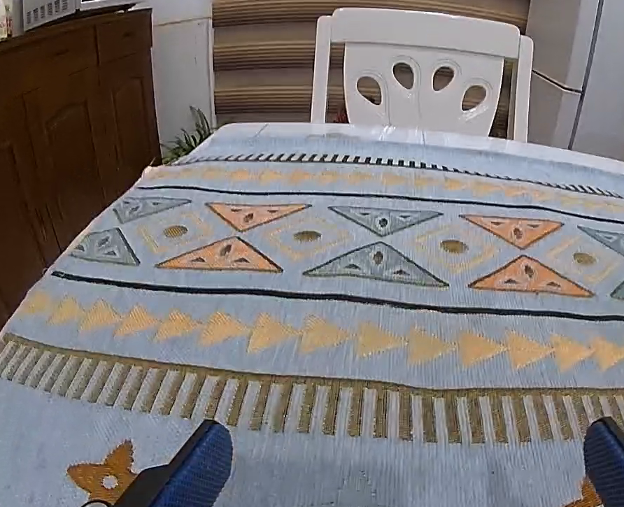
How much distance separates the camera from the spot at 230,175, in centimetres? 39.3 centimetres
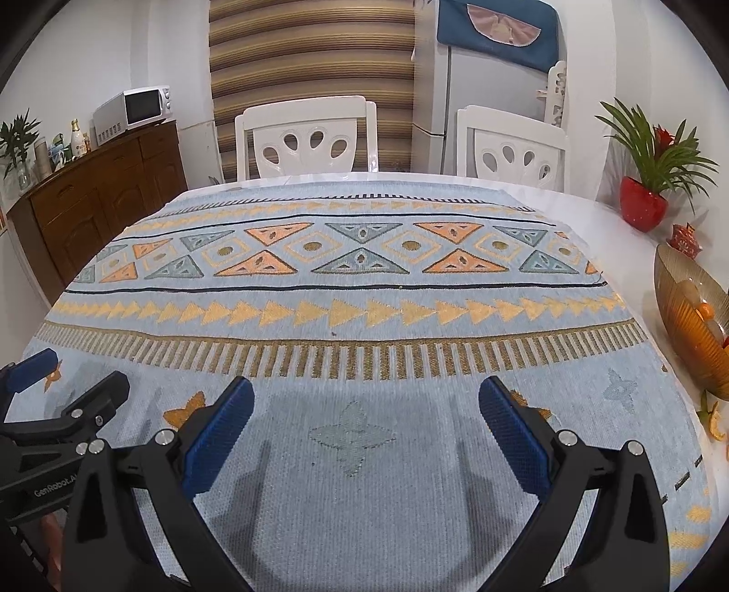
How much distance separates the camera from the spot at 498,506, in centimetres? 10.3 centimetres
